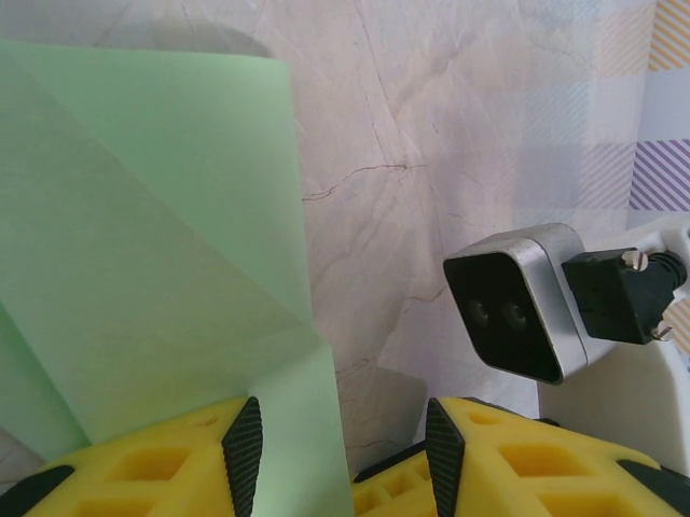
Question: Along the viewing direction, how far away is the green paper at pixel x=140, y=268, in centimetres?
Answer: 7.4 centimetres

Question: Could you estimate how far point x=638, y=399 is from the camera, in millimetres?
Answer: 115 millimetres

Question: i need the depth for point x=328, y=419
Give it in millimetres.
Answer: 118 millimetres

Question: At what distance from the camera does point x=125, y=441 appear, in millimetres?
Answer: 70 millimetres

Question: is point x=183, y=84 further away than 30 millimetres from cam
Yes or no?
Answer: yes

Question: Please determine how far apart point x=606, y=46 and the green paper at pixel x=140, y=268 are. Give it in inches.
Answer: 15.2 inches

